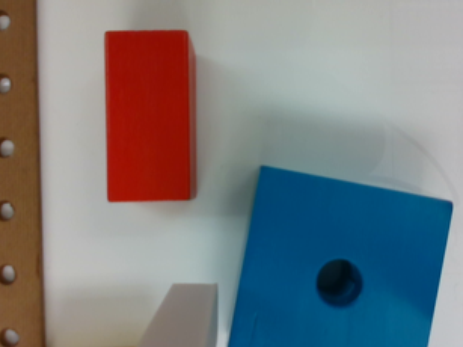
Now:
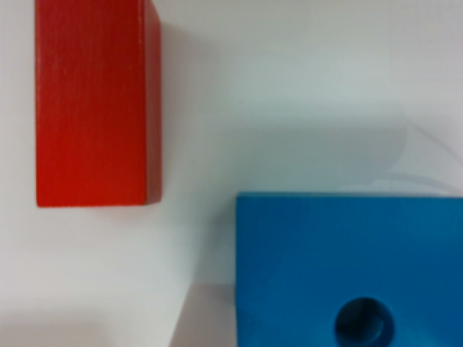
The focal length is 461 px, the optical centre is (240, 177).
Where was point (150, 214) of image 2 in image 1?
[187, 208]
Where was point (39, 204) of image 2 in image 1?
[110, 199]
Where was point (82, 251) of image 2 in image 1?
[134, 238]
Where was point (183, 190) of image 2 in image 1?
[213, 189]
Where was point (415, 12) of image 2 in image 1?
[399, 45]
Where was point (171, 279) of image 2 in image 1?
[204, 260]
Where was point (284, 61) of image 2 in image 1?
[294, 84]
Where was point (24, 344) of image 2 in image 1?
[88, 313]
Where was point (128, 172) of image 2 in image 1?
[176, 175]
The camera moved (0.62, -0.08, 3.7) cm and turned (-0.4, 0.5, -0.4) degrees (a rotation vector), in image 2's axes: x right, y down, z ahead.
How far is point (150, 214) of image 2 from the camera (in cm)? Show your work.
Same point in image 1: (187, 208)
Lens distortion: small
With the camera's turn undone = (187, 208) rotated by (0.4, -0.5, 0.4) degrees = (183, 204)
Disparity in x = 183 - 150 = 33 px
Pixels from centre = 183 - 240 = -57 px
Depth = (focal length × move right - pixels from centre × move ahead) / disparity = (461 × 0.62 - (-57) × 3.7) / 33 = (285.82 - (-210.9)) / 33 = 496.72 / 33 = 15.1 cm
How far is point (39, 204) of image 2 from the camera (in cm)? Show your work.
Same point in image 1: (110, 199)
Lens distortion: small
With the camera's turn undone = (110, 199) rotated by (0.4, -0.5, 0.4) degrees = (106, 195)
Disparity in x = 106 - 39 = 67 px
Pixels from centre = 106 - 240 = -134 px
Depth = (focal length × move right - pixels from centre × move ahead) / disparity = (461 × 0.62 - (-134) × 3.7) / 67 = (285.82 - (-495.8)) / 67 = 781.62 / 67 = 11.7 cm
